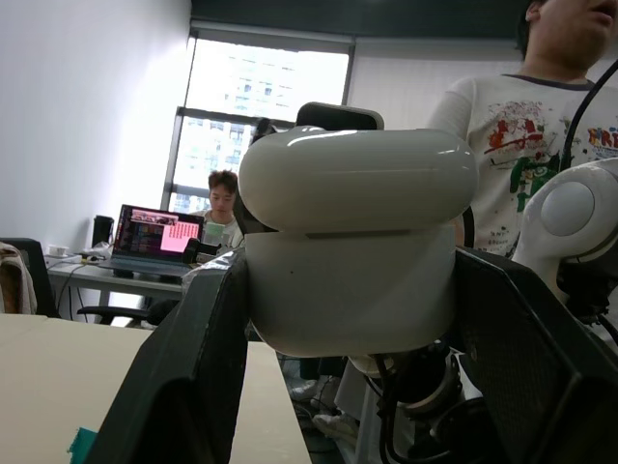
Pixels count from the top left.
Query: Find the distance between the case at column 351, row 251 and the camera.
Result: 8.9 cm
Query: I want to know how far the case at column 351, row 251 is from the point at column 553, row 51.
Result: 98.7 cm
Query: Going by depth from the camera, is the point at column 553, row 51 the nearer one relative to the point at column 426, row 199?
Result: no
Query: Where along the depth axis is the point at column 538, row 138, counting from the camera?
Result: 70.6 cm
Query: Looking at this photo, what's the depth of the point at column 566, row 233?
Result: 24.9 cm
Query: I'd like the distance from the camera to the point at column 545, row 34.
Result: 81.6 cm
